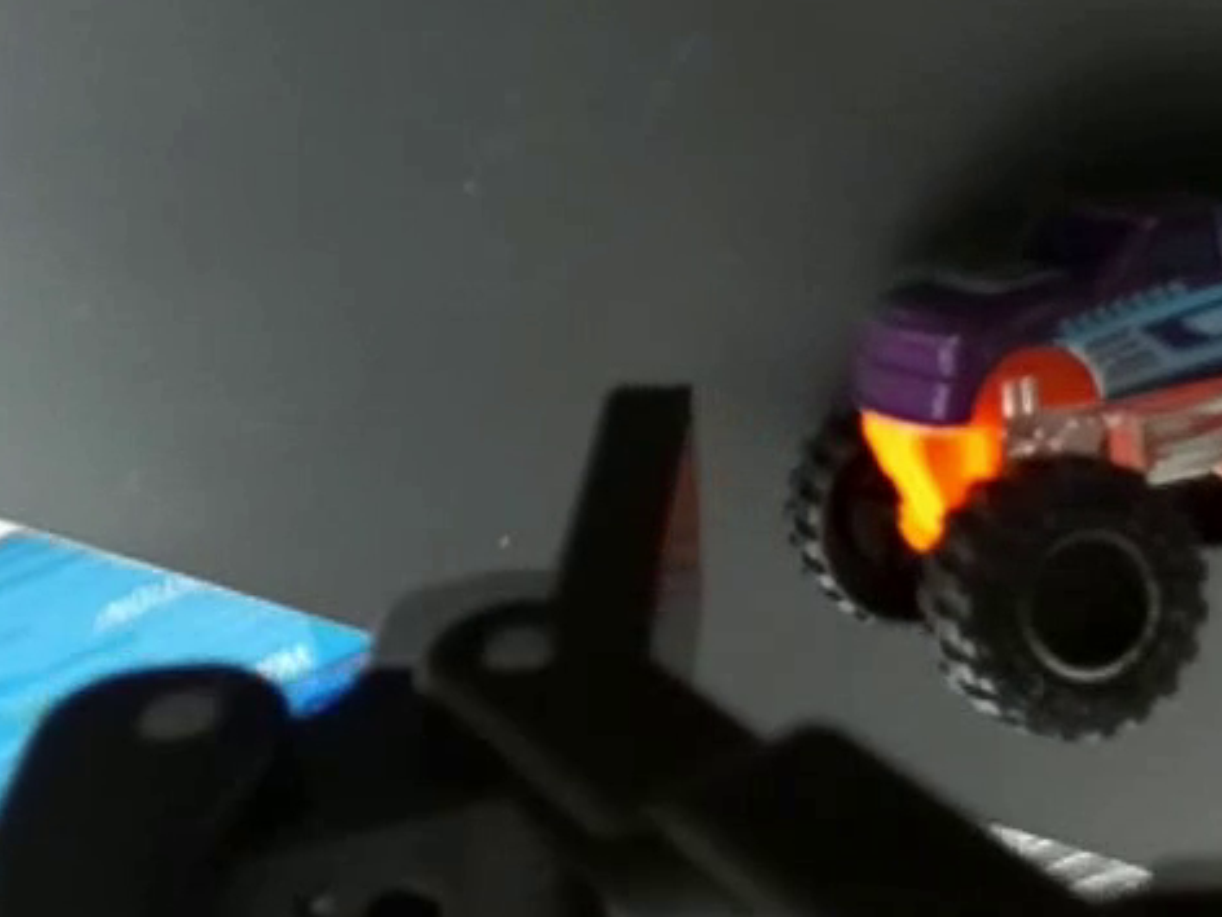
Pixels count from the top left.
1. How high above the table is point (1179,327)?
It's 2.5 centimetres up.
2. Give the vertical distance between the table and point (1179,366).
Its height is 2.8 centimetres.
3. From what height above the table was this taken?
The camera is at 13.8 centimetres.
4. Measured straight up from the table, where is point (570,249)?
Its height is 0.0 centimetres.
